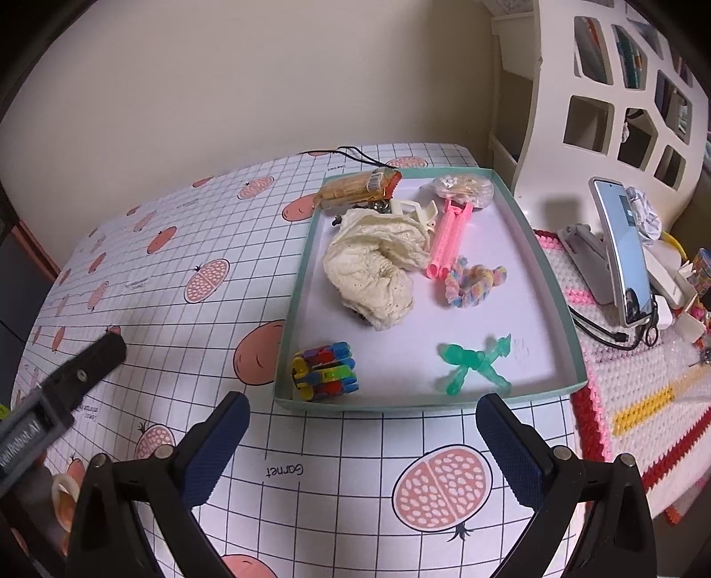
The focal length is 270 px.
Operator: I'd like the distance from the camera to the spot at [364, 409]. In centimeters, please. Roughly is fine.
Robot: 18 cm.
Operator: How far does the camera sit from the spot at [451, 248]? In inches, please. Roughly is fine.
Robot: 9 in.
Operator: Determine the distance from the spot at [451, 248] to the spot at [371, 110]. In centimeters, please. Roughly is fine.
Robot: 42 cm.
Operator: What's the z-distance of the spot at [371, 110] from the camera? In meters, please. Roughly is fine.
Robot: 0.45 m.
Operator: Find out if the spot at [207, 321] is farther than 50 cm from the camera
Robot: No.
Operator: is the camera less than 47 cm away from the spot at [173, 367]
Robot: Yes.
